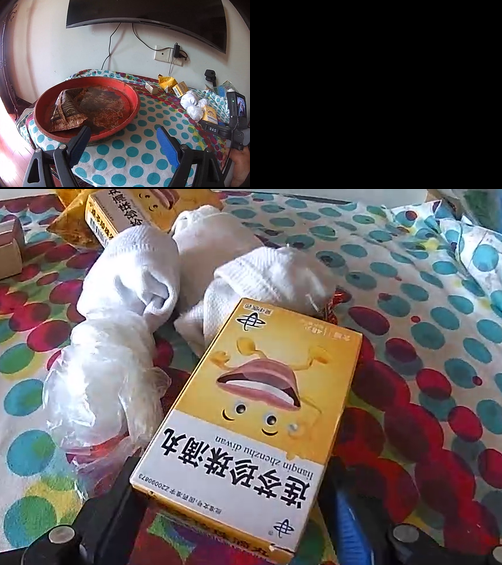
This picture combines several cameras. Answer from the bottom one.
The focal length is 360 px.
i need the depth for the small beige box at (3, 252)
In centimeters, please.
22.6 cm
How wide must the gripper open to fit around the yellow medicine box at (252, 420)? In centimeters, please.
5.0 cm
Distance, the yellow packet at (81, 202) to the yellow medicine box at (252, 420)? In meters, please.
0.215 m
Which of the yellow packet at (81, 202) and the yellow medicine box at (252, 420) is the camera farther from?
the yellow packet
